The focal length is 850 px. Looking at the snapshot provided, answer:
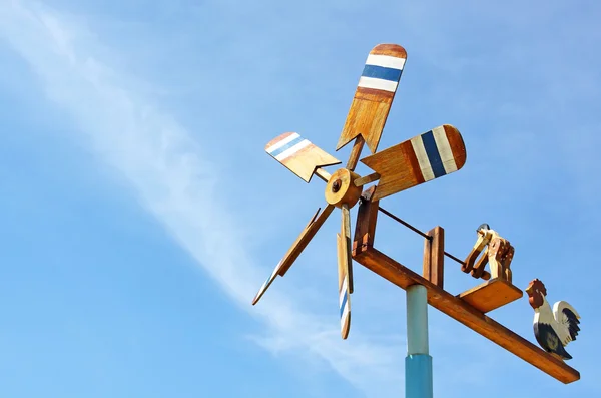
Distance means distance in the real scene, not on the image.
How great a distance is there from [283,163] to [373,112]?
1142 mm

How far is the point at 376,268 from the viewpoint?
7801 mm

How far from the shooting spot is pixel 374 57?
28.0 ft

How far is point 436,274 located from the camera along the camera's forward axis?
837 cm

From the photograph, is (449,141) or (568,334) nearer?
(449,141)

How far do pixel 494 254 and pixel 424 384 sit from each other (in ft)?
5.98

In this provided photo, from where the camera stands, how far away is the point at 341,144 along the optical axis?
8.34m

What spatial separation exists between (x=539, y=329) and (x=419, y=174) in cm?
291

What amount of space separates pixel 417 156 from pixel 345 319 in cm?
152

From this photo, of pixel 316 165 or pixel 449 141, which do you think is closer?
pixel 449 141

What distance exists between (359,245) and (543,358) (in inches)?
105

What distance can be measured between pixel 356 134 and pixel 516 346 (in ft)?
8.97

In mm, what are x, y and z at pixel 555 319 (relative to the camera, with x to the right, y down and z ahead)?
(2847, 1342, 9531)

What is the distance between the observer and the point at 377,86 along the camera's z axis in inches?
328

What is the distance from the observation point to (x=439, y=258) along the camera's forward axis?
332 inches

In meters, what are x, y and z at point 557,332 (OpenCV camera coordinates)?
(2.82, 1.46, 9.38)

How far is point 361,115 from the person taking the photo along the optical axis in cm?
829

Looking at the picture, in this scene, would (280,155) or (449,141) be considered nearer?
(449,141)

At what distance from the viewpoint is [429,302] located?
8.24m

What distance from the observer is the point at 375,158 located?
24.5 feet

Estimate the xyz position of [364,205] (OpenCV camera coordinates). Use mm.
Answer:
(586, 55, 7867)
